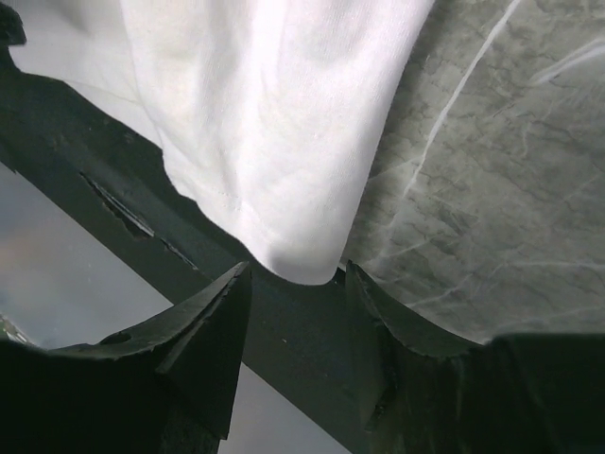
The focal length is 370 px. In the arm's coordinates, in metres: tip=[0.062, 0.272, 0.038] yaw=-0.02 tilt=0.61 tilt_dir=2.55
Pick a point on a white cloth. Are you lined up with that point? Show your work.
White cloth: pixel (263, 96)
Spot straight below the gripper: (302, 265)
Error right in the image ≈ -0.015 m
Error up in the image ≈ 0.065 m
Image right, in the arm's axes = (cos(yaw), sin(yaw)) = (cos(-0.02), sin(-0.02)) = (1.000, -0.020)
Image up, in the arm's axes = (-sin(yaw), cos(yaw)) = (0.020, 1.000)
Move = error right × image right + error up × image up = -0.015 × (1.000, -0.020) + 0.065 × (0.020, 1.000) = (-0.014, 0.065) m
Target = tip + move = (0.062, 0.272) + (-0.014, 0.065) = (0.048, 0.337) m
Length of the move = √((-0.014)² + 0.065²) = 0.066 m
Lined up (within 0.02 m)? 0.066 ≥ 0.02, so no
